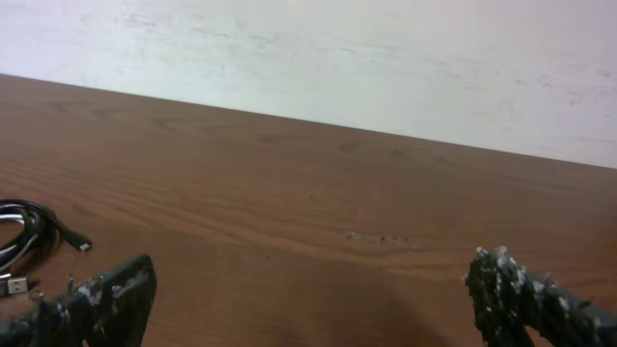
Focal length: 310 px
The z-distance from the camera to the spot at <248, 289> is 0.279 m.
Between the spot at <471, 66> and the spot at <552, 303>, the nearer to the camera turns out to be the spot at <552, 303>.
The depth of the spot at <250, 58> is 0.563 m.
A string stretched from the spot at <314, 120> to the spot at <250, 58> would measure 0.163 m.
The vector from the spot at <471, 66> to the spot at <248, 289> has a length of 0.498 m.
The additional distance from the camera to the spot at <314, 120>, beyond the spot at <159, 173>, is 0.186 m.
